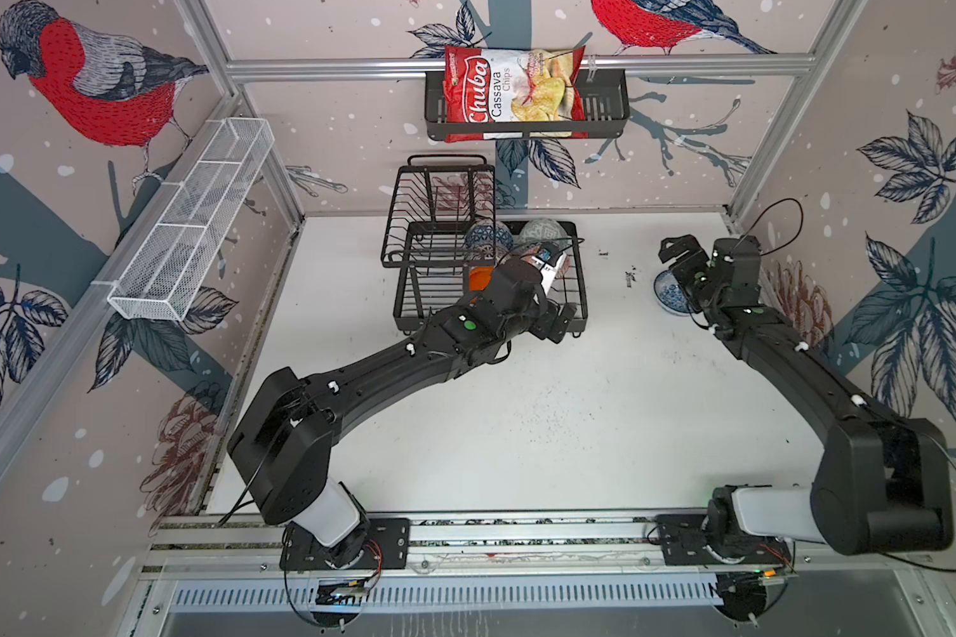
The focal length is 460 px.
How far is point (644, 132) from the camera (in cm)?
112.4
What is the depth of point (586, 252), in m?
1.158
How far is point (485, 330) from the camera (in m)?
0.600
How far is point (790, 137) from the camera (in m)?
1.073
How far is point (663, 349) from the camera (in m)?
0.981
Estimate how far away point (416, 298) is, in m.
0.904
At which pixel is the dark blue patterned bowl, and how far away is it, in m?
(489, 236), 1.140 m
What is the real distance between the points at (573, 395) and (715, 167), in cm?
72.1
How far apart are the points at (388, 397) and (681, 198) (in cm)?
103.6
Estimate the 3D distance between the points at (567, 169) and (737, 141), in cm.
41.6
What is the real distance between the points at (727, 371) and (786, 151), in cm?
55.3
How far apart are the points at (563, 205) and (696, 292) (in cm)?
58.0
